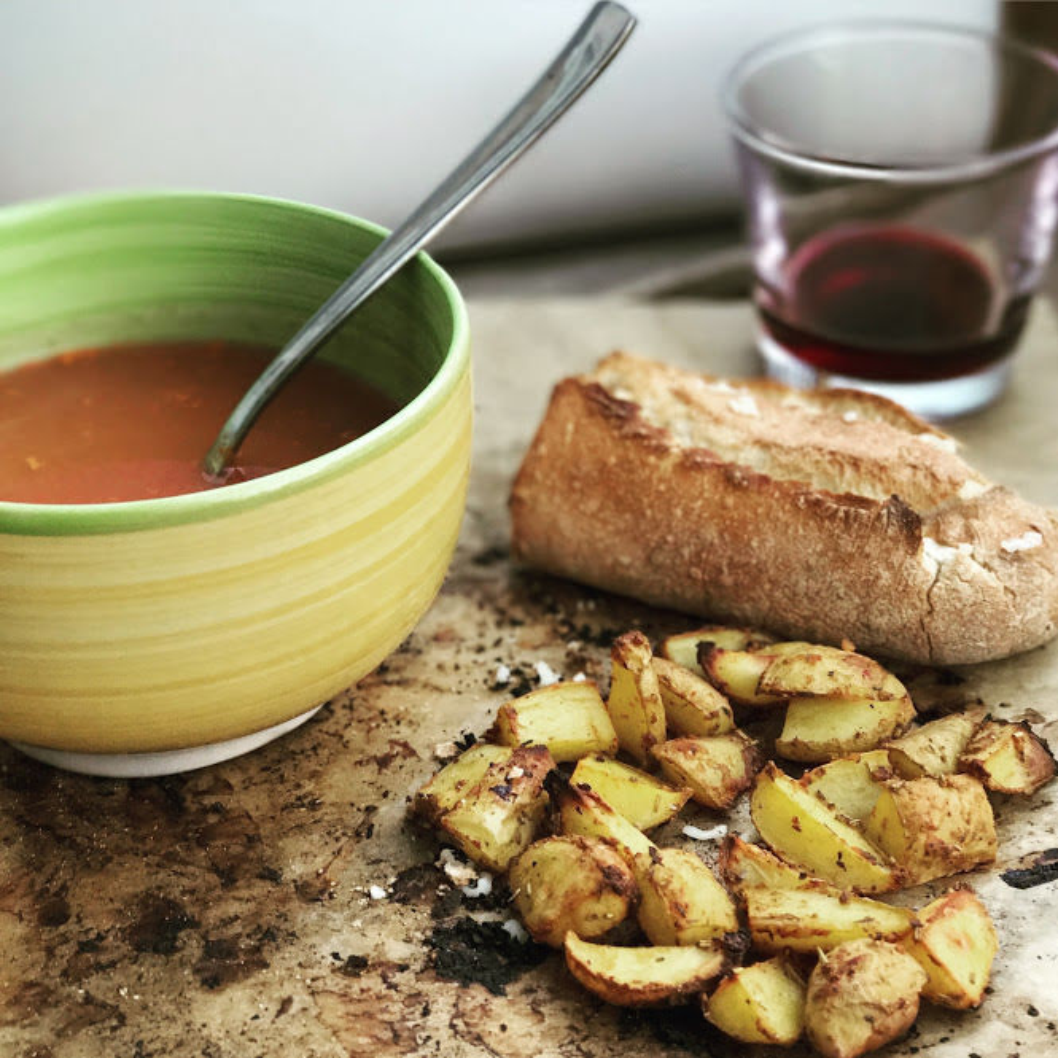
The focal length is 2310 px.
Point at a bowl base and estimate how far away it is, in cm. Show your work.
Location: (159, 759)
Endpoints: (13, 746), (322, 705)
Apparent size = sqrt((322 - 13)^2 + (746 - 705)^2) = 312 px
True size: about 7.4 cm
Distance from the camera = focal length * true size / apparent size = 2310 * 7.4 / 312 = 54.8 cm
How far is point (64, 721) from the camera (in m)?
0.513
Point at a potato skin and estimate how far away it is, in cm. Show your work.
Location: (571, 888)
Endpoints: (511, 890), (635, 885)
Apparent size = sqrt((635 - 511)^2 + (890 - 885)^2) = 124 px
True size: about 2.7 cm
Distance from the camera = focal length * true size / apparent size = 2310 * 2.7 / 124 = 50.3 cm
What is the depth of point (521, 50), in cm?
81.2
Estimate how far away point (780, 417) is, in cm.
63.0
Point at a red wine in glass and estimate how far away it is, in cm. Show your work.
Location: (891, 306)
Endpoints: (758, 296), (1022, 318)
Apparent size = sqrt((1022 - 758)^2 + (318 - 296)^2) = 265 px
True size: about 8.2 cm
Distance from the camera = focal length * true size / apparent size = 2310 * 8.2 / 265 = 71.5 cm
